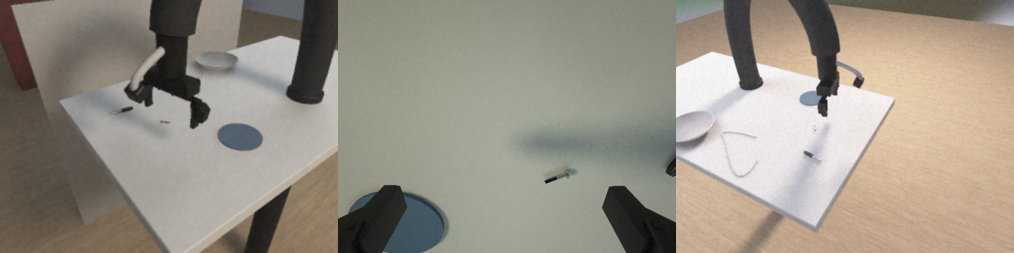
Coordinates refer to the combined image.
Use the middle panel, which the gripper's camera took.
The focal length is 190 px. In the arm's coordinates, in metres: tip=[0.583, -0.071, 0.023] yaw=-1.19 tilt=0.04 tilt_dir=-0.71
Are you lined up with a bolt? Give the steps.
Bolt: at (558, 177)
Spot straight below the gripper: (502, 140)
Offset right in the picture ≈ 0.050 m
Offset up in the picture ≈ -0.036 m
Picture right, in the arm's axes = (cos(yaw), sin(yaw)) = (cos(-1.19), sin(-1.19)) = (0.372, -0.928)
Picture up, in the arm's axes = (-sin(yaw), cos(yaw)) = (0.928, 0.372)
Move = offset right · picture right + offset up · picture up = 0.050 · (0.372, -0.928) + (-0.036) · (0.928, 0.372) = (-0.015, -0.060) m
Goal = tip + move = (0.583, -0.071) + (-0.015, -0.060) = (0.568, -0.131) m
Distance to move = √((-0.015)² + (-0.060)²) = 0.062 m
Lined up (within 0.02 m)? 0.062 ≥ 0.02, so no
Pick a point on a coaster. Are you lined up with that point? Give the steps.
Coaster: at (412, 226)
Spot straight below the gripper: (502, 140)
Offset right in the picture ≈ -0.093 m
Offset up in the picture ≈ -0.100 m
Picture right, in the arm's axes = (cos(yaw), sin(yaw)) = (cos(-1.19), sin(-1.19)) = (0.372, -0.928)
Picture up, in the arm's axes = (-sin(yaw), cos(yaw)) = (0.928, 0.372)
Move = offset right · picture right + offset up · picture up = -0.093 · (0.372, -0.928) + (-0.100) · (0.928, 0.372) = (-0.127, 0.049) m
Goal = tip + move = (0.583, -0.071) + (-0.127, 0.049) = (0.456, -0.022) m
Distance to move = √((-0.127)² + 0.049²) = 0.136 m
Lined up (within 0.02 m)? 0.136 ≥ 0.02, so no
